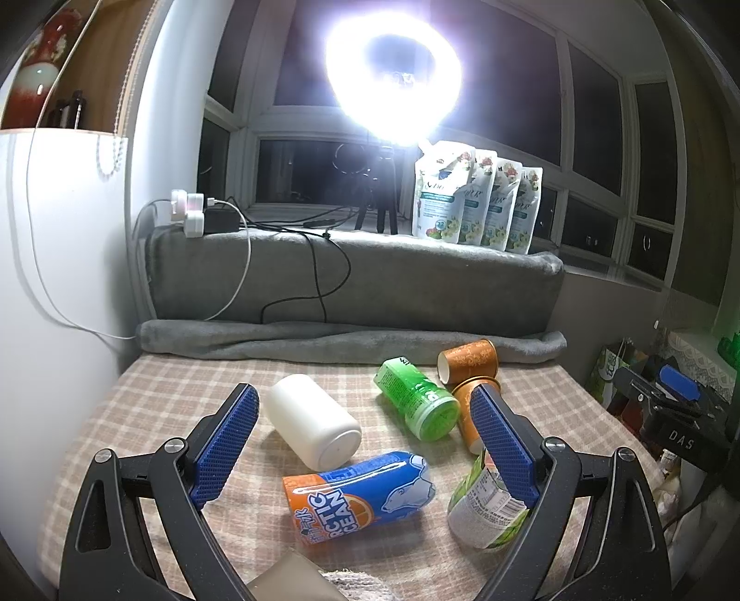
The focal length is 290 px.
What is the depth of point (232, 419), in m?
0.09
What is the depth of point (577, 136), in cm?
106.7
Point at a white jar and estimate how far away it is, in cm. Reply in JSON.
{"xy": [312, 422], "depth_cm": 25.4}
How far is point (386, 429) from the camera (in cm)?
34.0
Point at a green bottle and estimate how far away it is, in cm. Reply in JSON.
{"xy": [430, 412], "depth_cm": 29.5}
